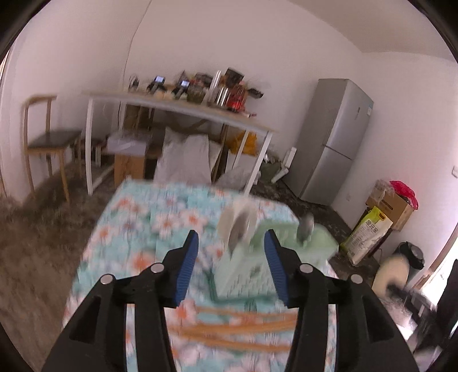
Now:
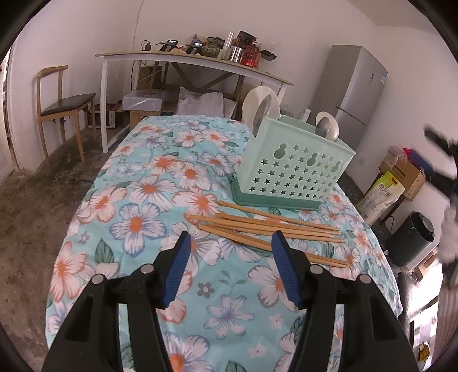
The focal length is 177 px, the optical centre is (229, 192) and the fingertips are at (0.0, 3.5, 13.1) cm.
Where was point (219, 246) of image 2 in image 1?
[198, 351]
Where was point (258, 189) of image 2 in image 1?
[234, 294]
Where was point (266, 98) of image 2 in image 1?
[241, 213]
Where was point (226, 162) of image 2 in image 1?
[204, 256]
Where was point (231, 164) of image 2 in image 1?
[209, 257]
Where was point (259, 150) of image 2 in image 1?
[233, 270]
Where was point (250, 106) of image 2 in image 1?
[225, 225]
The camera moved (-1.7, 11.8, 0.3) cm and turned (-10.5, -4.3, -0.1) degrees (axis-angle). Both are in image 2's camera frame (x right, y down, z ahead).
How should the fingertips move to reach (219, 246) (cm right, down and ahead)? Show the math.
Same point in image 1: (198, 351)
Lens distortion: too large to triangulate
Depth by eye ≈ 19.9 cm
Right of the camera = (x − centre x) × depth ÷ focal length = (219 − 229) × 19.9 ÷ 177 = -1.1 cm
Down from the camera = (y − centre y) × depth ÷ focal length = (246 − 192) × 19.9 ÷ 177 = 6.1 cm
Offset = (right, down, depth) − fingertips = (-1.1, 6.1, 19.9) − (0.0, 3.5, 13.1) = (-1.1, 2.6, 6.8) cm
Between the fingers? no
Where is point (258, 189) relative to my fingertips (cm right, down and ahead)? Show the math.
Same point in image 1: (234, 294)
Lens distortion: too large to triangulate
Depth by eye ≈ 26.7 cm
Right of the camera = (x − centre x) × depth ÷ focal length = (258 − 229) × 26.7 ÷ 177 = 4.4 cm
Down from the camera = (y − centre y) × depth ÷ focal length = (189 − 192) × 26.7 ÷ 177 = -0.5 cm
Offset = (right, down, depth) − fingertips = (4.4, -0.5, 26.7) − (0.0, 3.5, 13.1) = (4.4, -4.0, 13.6) cm
Between the fingers? no
